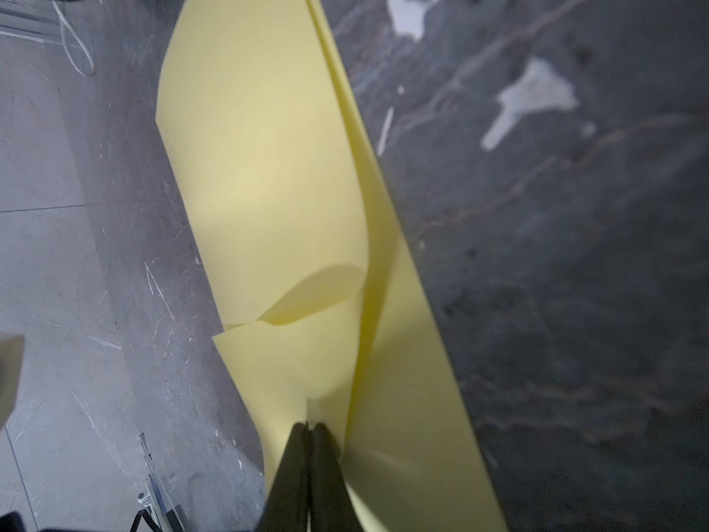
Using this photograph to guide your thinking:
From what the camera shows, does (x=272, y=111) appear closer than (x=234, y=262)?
Yes

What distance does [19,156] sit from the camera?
42.3cm

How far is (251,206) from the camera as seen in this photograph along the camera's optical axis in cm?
9.0

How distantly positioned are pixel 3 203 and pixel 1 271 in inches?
4.13

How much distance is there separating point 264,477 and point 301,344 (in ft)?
0.280

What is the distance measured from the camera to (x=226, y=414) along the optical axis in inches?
6.00

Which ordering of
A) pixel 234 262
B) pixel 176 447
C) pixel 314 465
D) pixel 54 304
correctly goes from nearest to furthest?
pixel 314 465 → pixel 234 262 → pixel 176 447 → pixel 54 304

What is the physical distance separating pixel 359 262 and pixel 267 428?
8.9cm

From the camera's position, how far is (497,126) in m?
0.047

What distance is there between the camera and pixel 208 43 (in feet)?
0.284

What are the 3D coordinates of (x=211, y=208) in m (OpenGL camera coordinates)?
(-0.057, 0.021, -0.110)

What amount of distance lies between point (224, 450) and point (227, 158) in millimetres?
160

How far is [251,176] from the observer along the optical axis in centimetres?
8.7

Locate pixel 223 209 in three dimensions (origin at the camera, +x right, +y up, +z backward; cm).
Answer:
(-4.8, 1.9, -10.3)

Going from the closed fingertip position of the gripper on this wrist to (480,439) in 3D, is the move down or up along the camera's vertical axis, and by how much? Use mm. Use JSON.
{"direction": "up", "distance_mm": 20}

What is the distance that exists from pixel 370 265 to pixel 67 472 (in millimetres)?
746

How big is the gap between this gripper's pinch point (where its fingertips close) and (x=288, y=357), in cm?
2.4

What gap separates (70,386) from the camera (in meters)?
0.473

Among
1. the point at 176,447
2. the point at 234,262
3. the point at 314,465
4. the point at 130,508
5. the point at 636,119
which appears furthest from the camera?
the point at 130,508

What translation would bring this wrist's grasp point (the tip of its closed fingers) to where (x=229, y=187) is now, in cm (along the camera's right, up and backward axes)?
(-2.8, 7.6, -0.4)

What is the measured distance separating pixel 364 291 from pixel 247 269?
0.052m

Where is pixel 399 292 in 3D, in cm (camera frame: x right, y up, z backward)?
(0.9, -0.5, -6.4)

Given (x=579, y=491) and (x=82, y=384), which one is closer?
(x=579, y=491)

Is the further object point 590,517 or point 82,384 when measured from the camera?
point 82,384

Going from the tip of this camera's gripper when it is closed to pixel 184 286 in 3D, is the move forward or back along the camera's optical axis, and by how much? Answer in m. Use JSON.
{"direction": "forward", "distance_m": 0.065}

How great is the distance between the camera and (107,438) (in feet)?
1.682

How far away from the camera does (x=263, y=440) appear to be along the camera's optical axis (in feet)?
0.407
